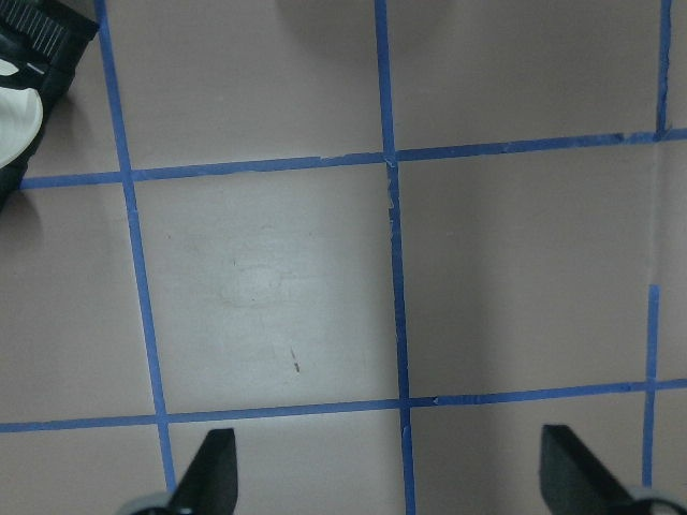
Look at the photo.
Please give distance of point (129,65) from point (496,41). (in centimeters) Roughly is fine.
roughly 32 centimeters
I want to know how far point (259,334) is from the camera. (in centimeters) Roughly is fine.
roughly 48 centimeters
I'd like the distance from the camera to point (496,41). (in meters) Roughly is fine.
roughly 0.43 meters
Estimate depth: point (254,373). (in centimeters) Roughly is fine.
roughly 49 centimeters
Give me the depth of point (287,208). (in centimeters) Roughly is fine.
roughly 46 centimeters
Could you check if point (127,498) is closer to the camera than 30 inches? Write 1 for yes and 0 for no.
1
